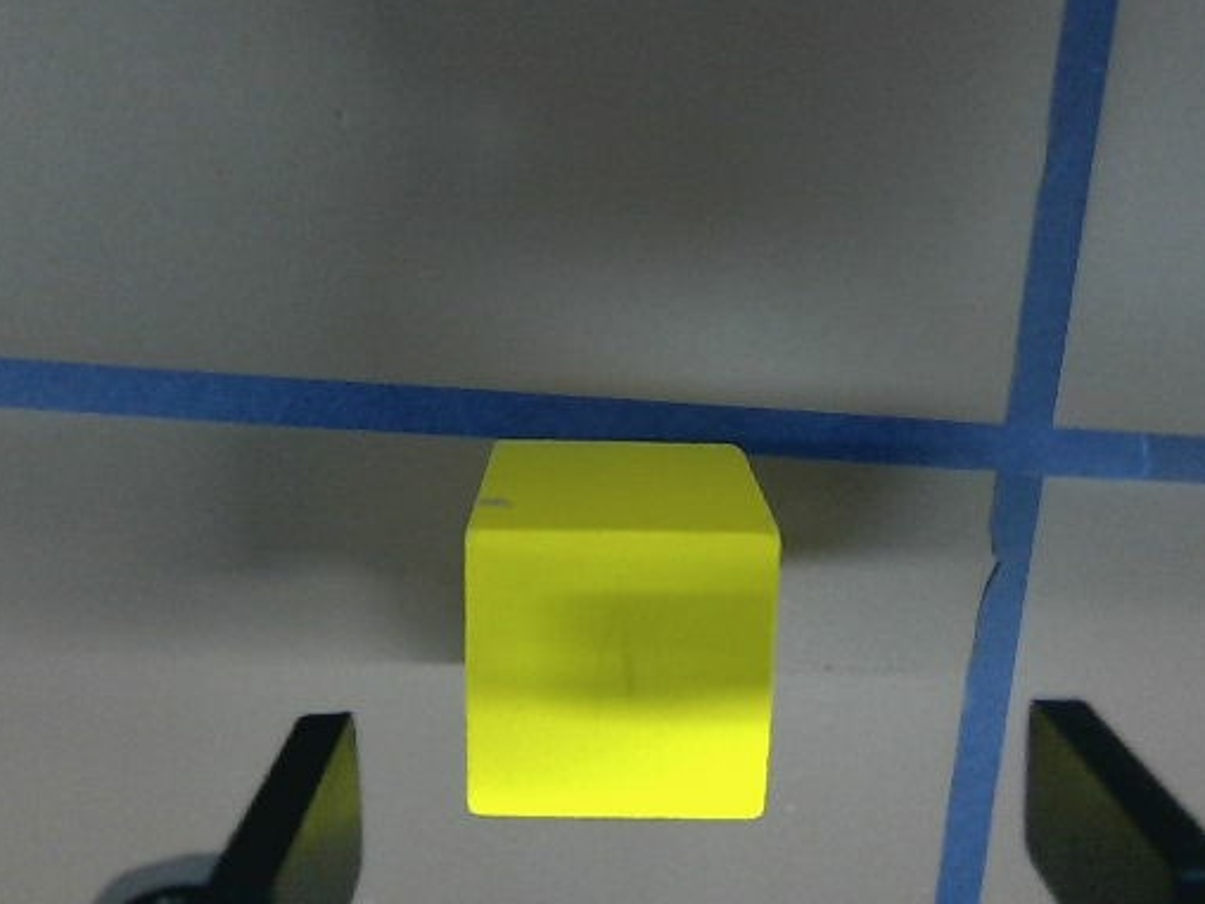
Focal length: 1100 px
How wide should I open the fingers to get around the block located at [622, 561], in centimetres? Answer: 4.5 cm
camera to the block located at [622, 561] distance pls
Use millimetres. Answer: 159 mm
